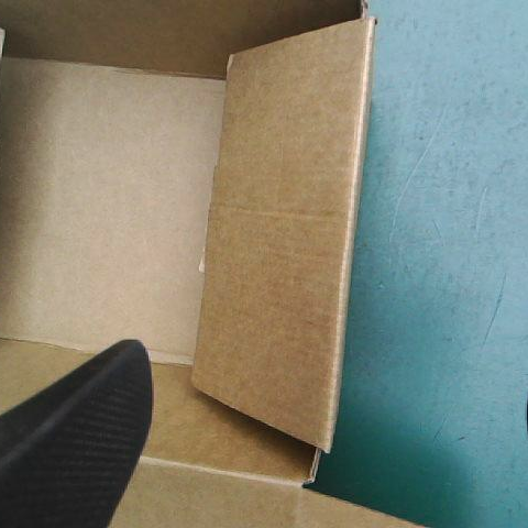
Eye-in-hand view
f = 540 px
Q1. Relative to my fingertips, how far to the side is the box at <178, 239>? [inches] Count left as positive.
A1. +3.8

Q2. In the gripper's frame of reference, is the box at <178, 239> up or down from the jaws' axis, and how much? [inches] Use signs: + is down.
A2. +1.8

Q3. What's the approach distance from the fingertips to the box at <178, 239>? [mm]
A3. 207

